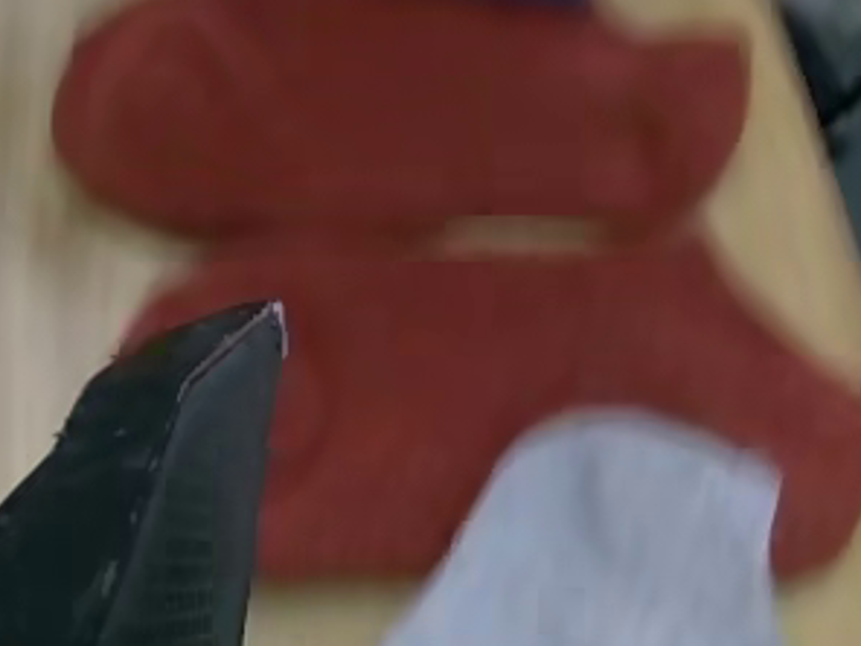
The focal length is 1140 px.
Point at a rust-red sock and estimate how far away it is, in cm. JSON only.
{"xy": [242, 100], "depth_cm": 27.4}
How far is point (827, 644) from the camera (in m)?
0.266
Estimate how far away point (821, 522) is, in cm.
27.2
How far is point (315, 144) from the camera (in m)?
0.280
